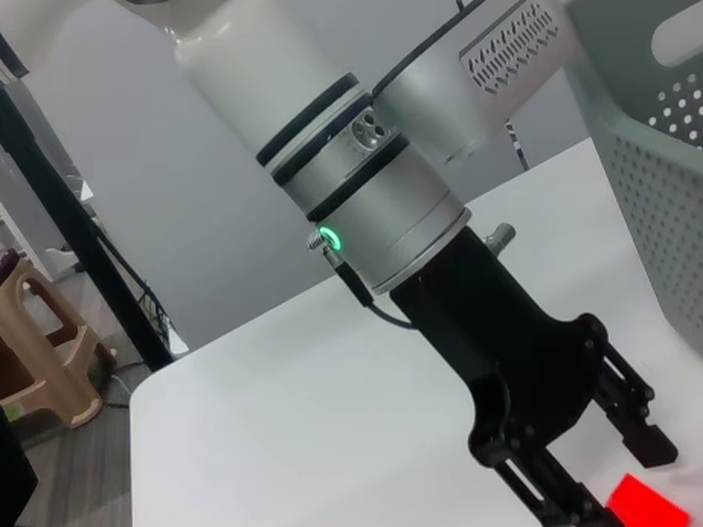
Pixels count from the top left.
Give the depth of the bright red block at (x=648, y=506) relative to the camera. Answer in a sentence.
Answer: It's about 42.3 cm away.
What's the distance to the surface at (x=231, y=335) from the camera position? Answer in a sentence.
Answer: I'd estimate 79.7 cm.
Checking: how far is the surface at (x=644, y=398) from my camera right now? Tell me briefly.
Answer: Roughly 44.2 cm.
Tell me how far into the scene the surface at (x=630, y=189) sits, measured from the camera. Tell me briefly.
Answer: Estimated at 46.2 cm.
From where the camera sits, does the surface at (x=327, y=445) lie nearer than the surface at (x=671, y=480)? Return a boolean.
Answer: False
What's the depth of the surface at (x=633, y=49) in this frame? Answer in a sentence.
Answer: The camera is 51.8 cm from the surface at (x=633, y=49).
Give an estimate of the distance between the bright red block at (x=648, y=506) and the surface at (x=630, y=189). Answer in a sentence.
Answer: I get 15.0 cm.
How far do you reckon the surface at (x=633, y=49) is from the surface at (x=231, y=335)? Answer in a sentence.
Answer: It comes to 42.3 cm.
